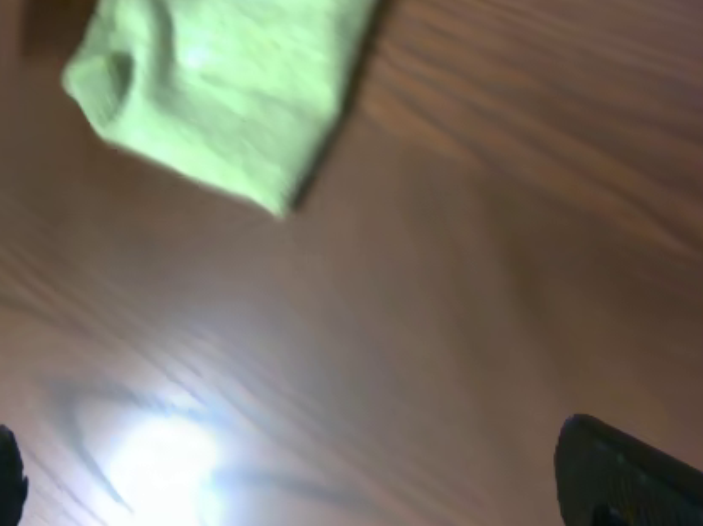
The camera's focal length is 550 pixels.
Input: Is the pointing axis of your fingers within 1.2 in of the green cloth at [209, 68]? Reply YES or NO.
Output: NO
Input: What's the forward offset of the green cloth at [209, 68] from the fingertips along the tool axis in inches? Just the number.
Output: 9.2
